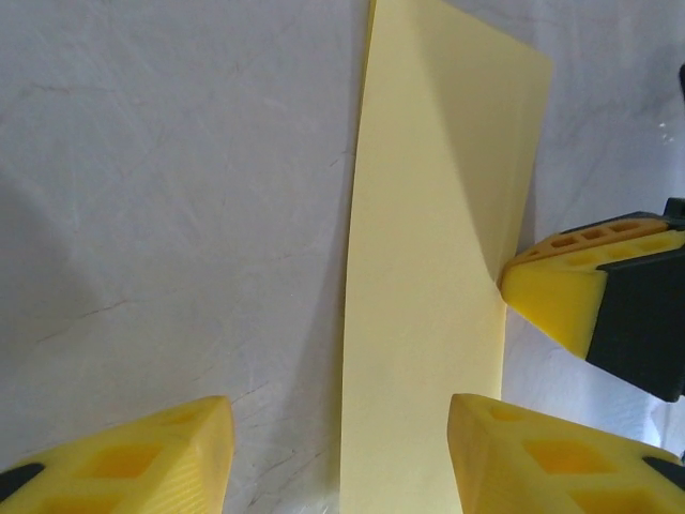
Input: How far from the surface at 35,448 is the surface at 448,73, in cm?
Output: 14.8 centimeters
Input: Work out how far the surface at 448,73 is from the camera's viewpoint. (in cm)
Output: 13.7 centimeters
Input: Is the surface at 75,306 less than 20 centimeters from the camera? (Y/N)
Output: Y
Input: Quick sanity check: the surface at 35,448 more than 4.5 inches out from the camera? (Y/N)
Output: N
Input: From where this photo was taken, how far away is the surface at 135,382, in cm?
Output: 9.0 centimeters
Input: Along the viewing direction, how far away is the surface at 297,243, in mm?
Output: 110 millimeters
